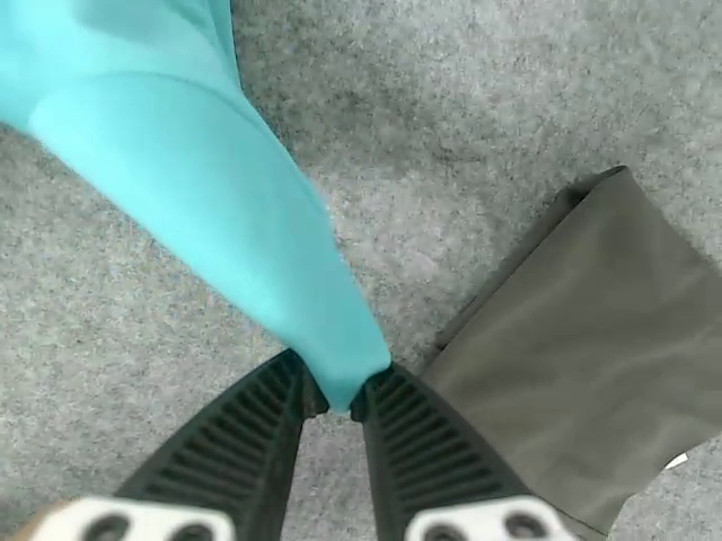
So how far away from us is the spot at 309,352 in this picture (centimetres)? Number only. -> 12.2
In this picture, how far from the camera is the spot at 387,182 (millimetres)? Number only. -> 248
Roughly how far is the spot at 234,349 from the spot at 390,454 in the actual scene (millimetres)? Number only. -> 180
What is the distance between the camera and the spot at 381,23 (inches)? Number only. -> 9.1
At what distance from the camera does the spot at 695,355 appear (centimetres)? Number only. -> 26.9
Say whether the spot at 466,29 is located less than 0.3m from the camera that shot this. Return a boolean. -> True
